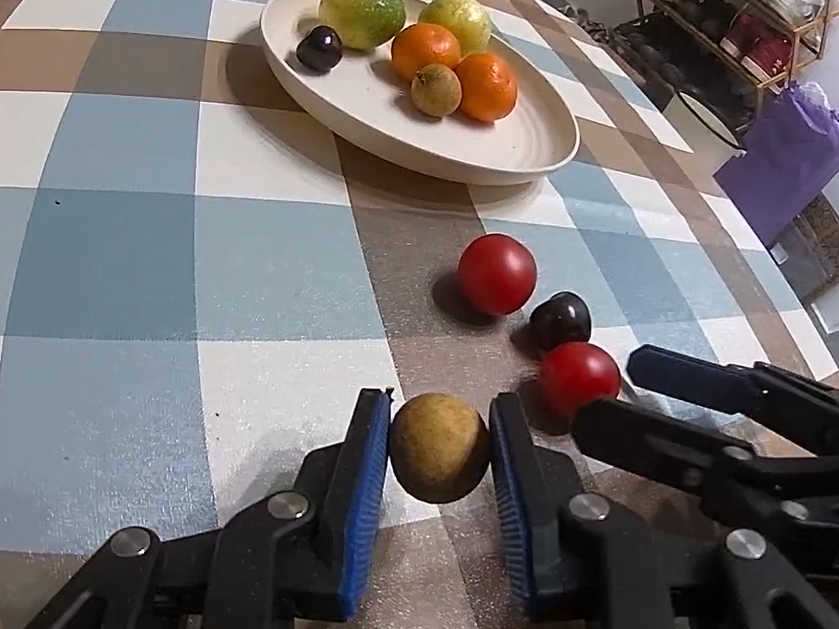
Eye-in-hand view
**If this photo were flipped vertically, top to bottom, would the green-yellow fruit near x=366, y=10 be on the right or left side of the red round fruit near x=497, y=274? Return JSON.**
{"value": "left"}

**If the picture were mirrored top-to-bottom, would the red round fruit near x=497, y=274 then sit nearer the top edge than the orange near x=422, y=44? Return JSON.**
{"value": "yes"}

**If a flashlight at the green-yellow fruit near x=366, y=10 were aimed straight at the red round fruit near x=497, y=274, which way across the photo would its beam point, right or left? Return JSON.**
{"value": "right"}

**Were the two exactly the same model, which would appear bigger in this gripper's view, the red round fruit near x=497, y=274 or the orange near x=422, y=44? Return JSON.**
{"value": "the red round fruit"}

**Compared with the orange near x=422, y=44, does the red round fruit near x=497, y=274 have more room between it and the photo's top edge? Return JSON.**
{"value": "yes"}

